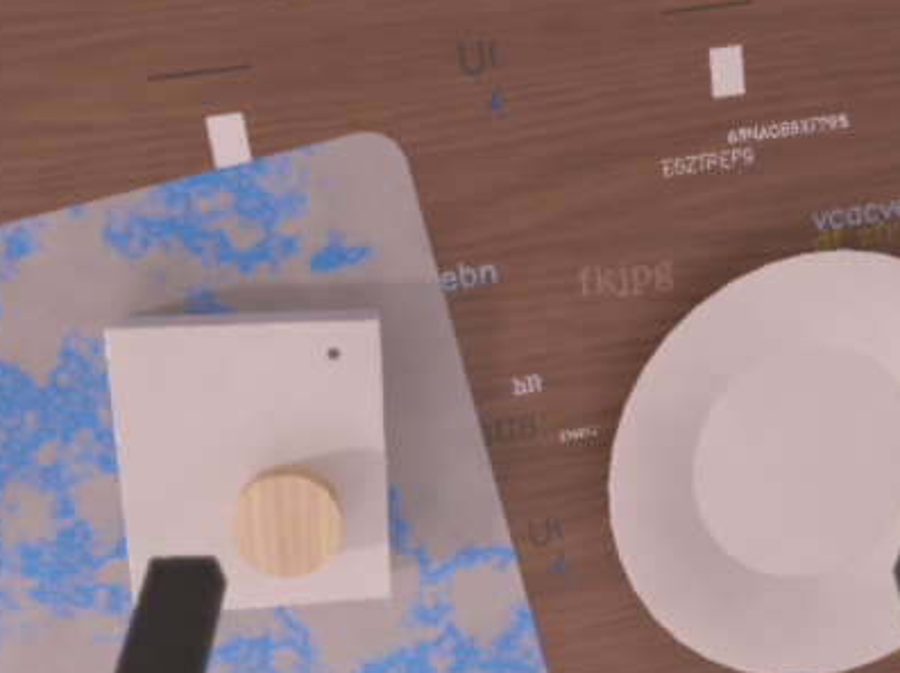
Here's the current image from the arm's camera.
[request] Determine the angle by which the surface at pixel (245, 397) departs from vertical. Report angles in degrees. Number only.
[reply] 90
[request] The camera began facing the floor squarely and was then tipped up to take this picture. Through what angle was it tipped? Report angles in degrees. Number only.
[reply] 11
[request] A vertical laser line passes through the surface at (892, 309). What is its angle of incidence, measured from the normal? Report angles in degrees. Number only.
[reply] 21
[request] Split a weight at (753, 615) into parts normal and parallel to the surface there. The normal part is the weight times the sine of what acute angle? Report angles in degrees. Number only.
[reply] 69
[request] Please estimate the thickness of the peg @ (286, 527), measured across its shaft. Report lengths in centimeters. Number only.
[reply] 3
